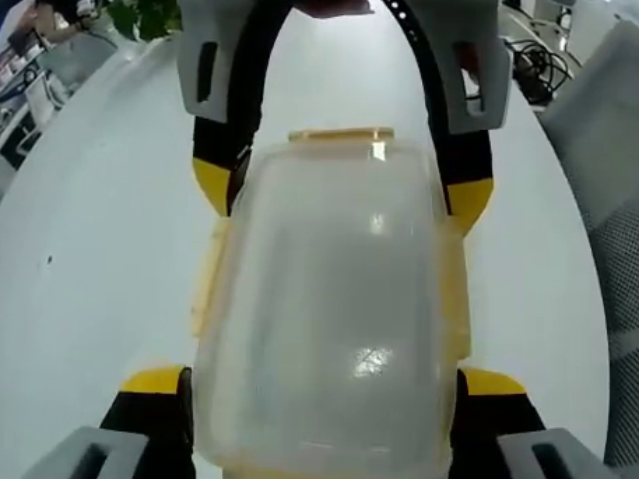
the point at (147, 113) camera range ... 0.384 metres
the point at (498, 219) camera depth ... 0.194 metres
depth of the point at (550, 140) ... 0.232 metres
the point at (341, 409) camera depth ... 0.121 metres
